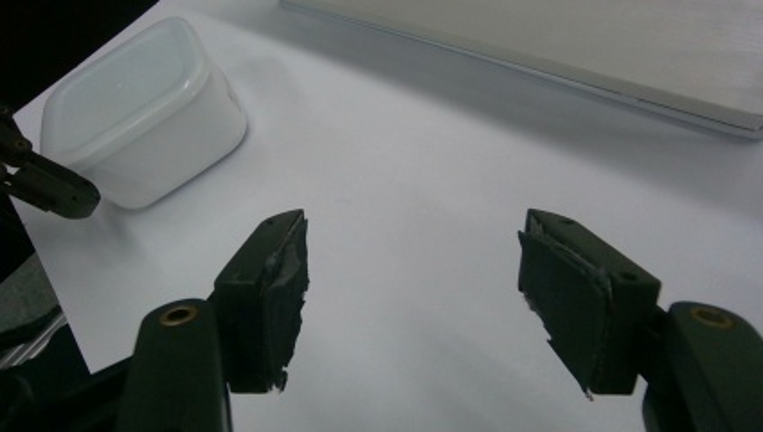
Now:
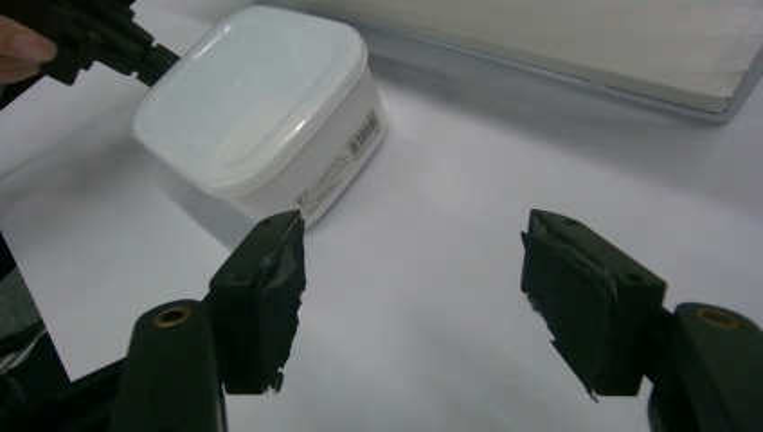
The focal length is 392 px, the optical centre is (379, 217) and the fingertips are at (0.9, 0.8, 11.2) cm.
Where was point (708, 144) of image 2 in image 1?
[740, 161]
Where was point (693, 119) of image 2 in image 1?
[727, 135]
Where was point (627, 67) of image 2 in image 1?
[659, 81]
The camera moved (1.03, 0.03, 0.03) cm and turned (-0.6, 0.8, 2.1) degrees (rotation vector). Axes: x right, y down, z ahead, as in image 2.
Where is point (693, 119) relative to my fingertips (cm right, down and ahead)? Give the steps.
In image 1: (727, 135)
Lens distortion: small
Corrected for the turn = (727, 135) rotated by (0.6, -0.8, -2.1) degrees = (715, 119)
Parallax in x = 715 - 693 = 22 px
Pixels from centre = 715 - 379 = 336 px
Depth = (focal length · move right - pixels from centre · move ahead) / parallax = (392 · 1.03 - 336 · 0.03) / 22 = (403.76 - 10.08) / 22 = 393.68 / 22 = 17.9 cm
Right of the camera ≈ 14.5 cm
Down from the camera ≈ -4.5 cm
Offset = (right, down, depth) - fingertips = (14.5, -4.5, 17.9) - (0.9, 0.8, 11.2) = (13.6, -5.3, 6.7) cm
Between the fingers? no
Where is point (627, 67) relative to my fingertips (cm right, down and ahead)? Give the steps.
In image 1: (659, 81)
Lens distortion: small
Corrected for the turn = (659, 81) rotated by (0.6, -0.8, -2.1) degrees = (647, 68)
Parallax in x = 647 - 627 = 20 px
Pixels from centre = 647 - 379 = 268 px
Depth = (focal length · move right - pixels from centre · move ahead) / parallax = (392 · 1.03 - 268 · 0.03) / 20 = (403.76 - 8.04) / 20 = 395.72 / 20 = 19.8 cm
Right of the camera = (x - centre x) · depth / focal length = (627 - 379) · 19.8 / 392 = 12.5 cm
Down from the camera = (y - centre y) · depth / focal length = (67 - 217) · 19.8 / 392 = -7.6 cm
Offset = (right, down, depth) - fingertips = (12.5, -7.6, 19.8) - (0.9, 0.8, 11.2) = (11.6, -8.4, 8.6) cm
Between the fingers? no
